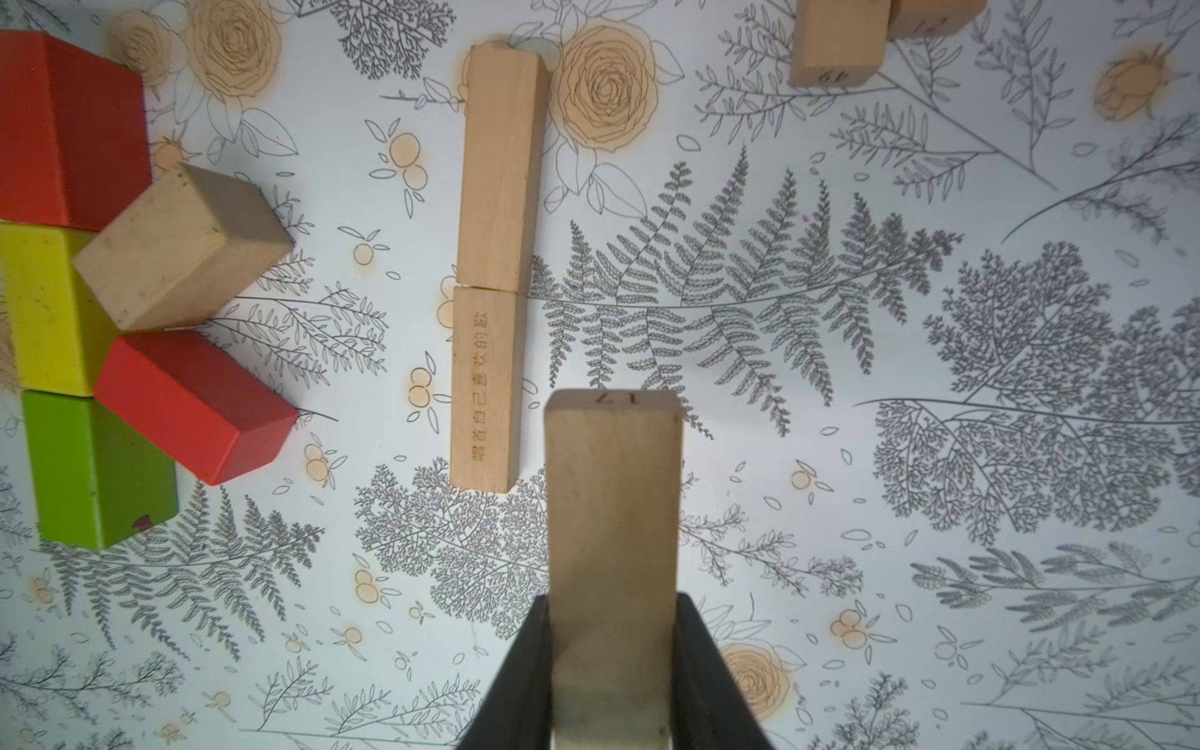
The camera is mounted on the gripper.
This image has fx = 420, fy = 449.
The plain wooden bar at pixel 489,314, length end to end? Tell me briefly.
It comes to about 3.0 inches.
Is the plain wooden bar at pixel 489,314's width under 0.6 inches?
No
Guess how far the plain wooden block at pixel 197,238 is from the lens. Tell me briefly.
Depth: 6.0 inches.
